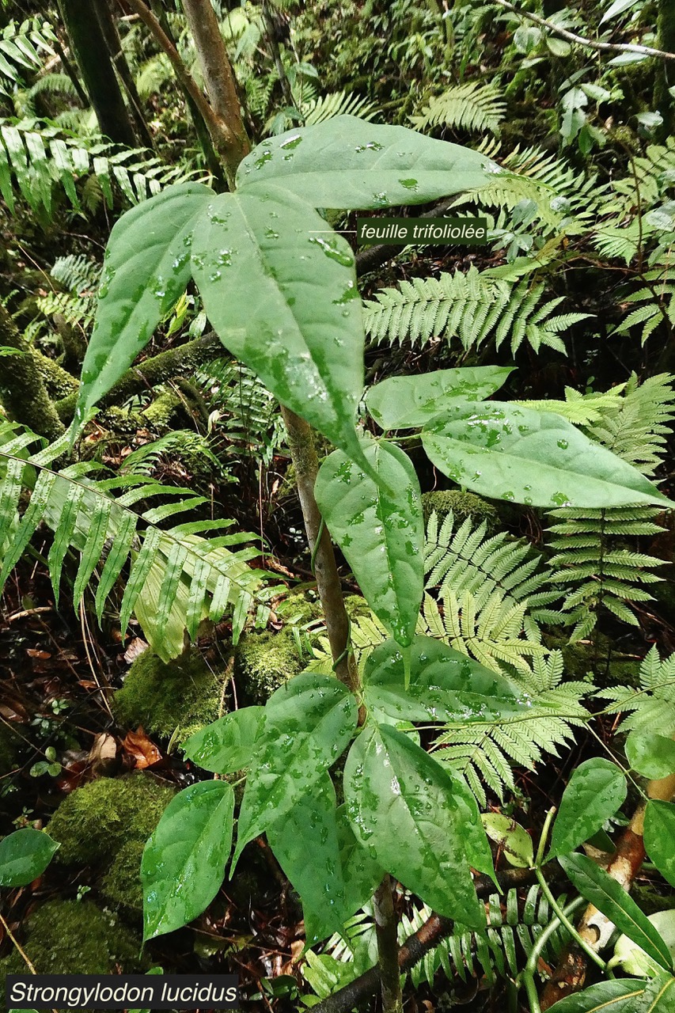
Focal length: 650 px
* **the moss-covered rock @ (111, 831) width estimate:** 0.147 meters.
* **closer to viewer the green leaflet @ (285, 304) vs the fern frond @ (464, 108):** The green leaflet.
